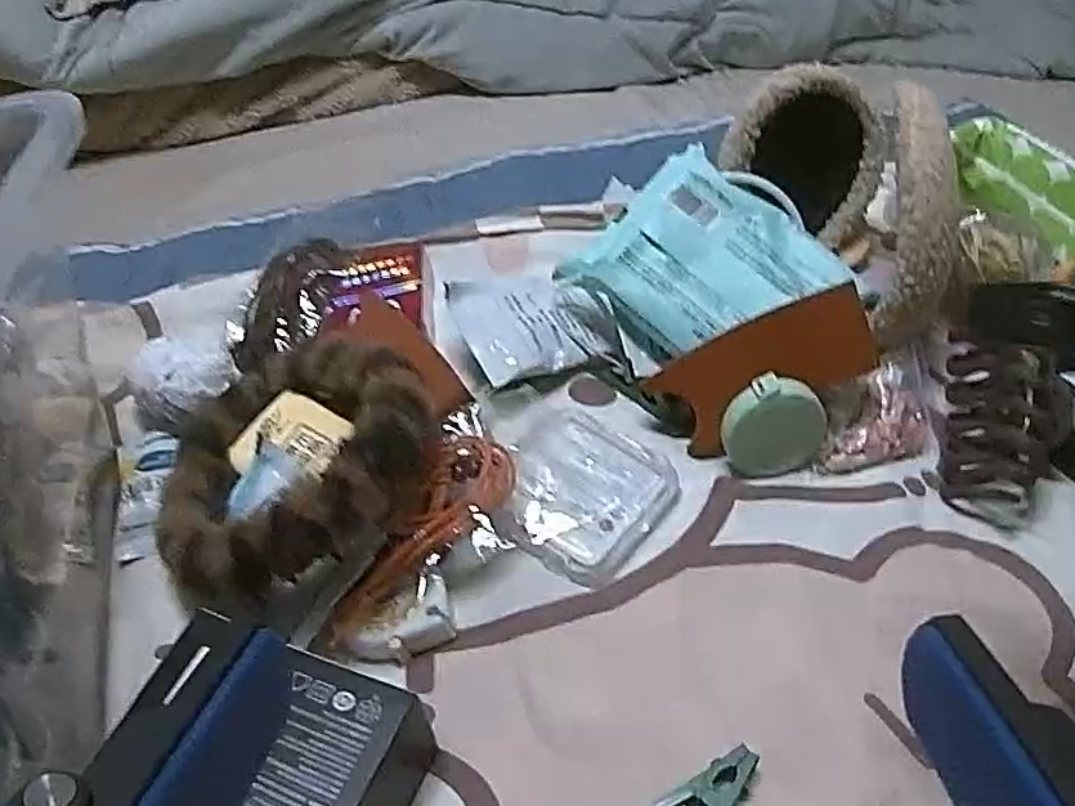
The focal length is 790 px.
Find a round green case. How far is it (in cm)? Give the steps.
Pixel: (773, 413)
Edge pixels: (723, 446), (824, 404)
Span in pixels = √((824 − 723)² + (446 − 404)²) = 109 px
True span ≈ 5.1 cm
Depth = focal length × true span ÷ span in pixels = 790 × 5.1 ÷ 109 = 37.0 cm
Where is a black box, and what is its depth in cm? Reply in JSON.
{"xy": [303, 793], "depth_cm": 21.7}
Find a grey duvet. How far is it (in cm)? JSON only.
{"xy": [599, 1], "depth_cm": 68.2}
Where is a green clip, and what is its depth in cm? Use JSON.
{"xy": [702, 793], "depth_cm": 25.2}
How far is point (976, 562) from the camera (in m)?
0.324
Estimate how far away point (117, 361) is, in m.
0.423
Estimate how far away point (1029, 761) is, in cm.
7.4
